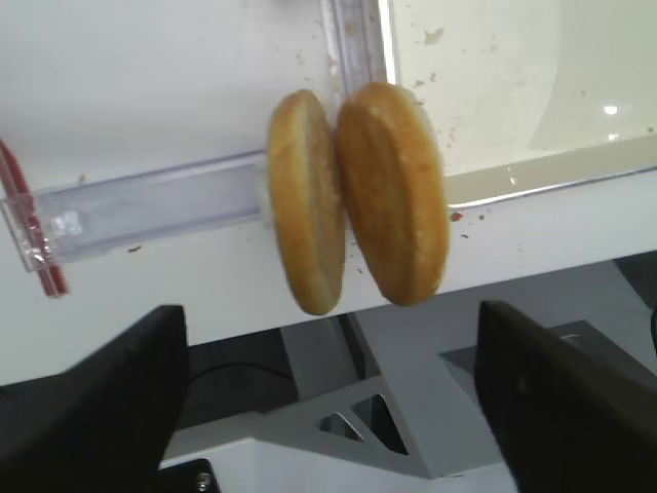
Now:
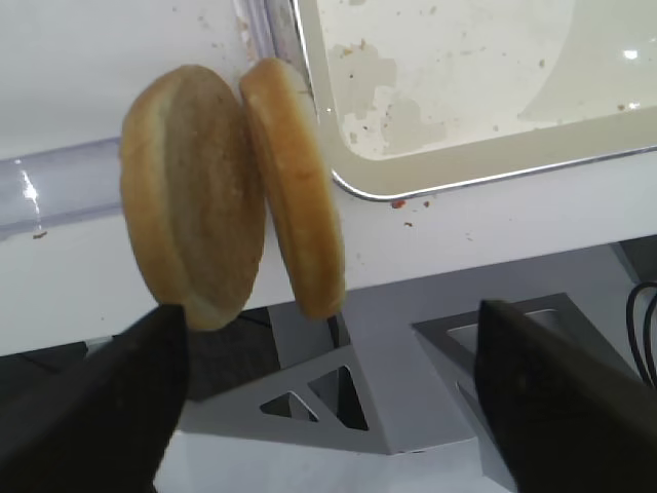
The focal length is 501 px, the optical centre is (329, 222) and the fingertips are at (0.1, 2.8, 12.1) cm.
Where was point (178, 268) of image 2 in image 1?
[313, 248]
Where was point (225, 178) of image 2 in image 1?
[327, 184]
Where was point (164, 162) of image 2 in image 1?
[306, 159]
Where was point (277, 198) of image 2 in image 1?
[393, 190]
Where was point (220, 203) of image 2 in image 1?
[326, 204]
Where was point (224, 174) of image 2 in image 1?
[327, 180]
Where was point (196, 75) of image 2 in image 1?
[311, 97]
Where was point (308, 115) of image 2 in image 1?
[424, 119]
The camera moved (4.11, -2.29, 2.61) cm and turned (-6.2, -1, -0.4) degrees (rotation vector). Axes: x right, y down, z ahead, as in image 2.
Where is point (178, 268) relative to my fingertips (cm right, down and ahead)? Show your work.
Match in image 1: (313, 248)
Lens distortion: small
Without the rotation = (313, 248) rotated by (6.2, 1, 0.4) degrees = (322, 194)
Parallax in x = 322 - 178 = 144 px
Pixels from centre = 322 - 329 = -7 px
Depth = (focal length * move right - pixels from centre * move ahead) / parallax = (501 * 4.11 - (-7) * 2.61) / 144 = (2059.11 - (-18.27)) / 144 = 2077.38 / 144 = 14.4 cm
Right of the camera = (x - centre x) * depth / focal length = (178 - 329) * 14.4 / 501 = -4.3 cm
Down from the camera = (y - centre y) * depth / focal length = (268 - 222) * 14.4 / 501 = 1.3 cm
From the fingertips = (right, down, depth) - fingertips = (-4.3, 1.3, 14.4) - (0.1, 2.8, 12.1) = (-4.4, -1.5, 2.3) cm
Between the fingers? no
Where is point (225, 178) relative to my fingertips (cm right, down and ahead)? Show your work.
Match in image 1: (327, 184)
Lens distortion: small
Without the rotation = (327, 184) rotated by (6.2, 1, 0.4) degrees = (336, 129)
Parallax in x = 336 - 225 = 111 px
Pixels from centre = 336 - 329 = 7 px
Depth = (focal length * move right - pixels from centre * move ahead) / parallax = (501 * 4.11 - 7 * 2.61) / 111 = (2059.11 - 18.27) / 111 = 2040.84 / 111 = 18.4 cm
Right of the camera = (x - centre x) * depth / focal length = (225 - 329) * 18.4 / 501 = -3.8 cm
Down from the camera = (y - centre y) * depth / focal length = (178 - 222) * 18.4 / 501 = -1.6 cm
From the fingertips = (right, down, depth) - fingertips = (-3.8, -1.6, 18.4) - (0.1, 2.8, 12.1) = (-3.9, -4.4, 6.3) cm
Between the fingers? no
